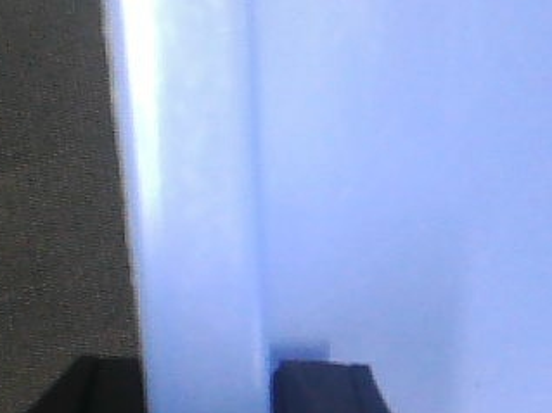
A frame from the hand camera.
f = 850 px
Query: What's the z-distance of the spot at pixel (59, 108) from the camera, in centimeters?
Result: Looks like 32.0 centimeters.
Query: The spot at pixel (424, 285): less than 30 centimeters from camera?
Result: Yep.
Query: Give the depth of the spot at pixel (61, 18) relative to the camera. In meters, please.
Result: I'd estimate 0.325 meters.
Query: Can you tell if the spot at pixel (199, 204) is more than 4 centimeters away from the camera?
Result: Yep.
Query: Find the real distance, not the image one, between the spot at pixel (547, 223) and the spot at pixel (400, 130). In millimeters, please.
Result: The distance is about 30 millimeters.
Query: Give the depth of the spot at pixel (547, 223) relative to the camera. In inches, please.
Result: 5.8 inches, roughly.
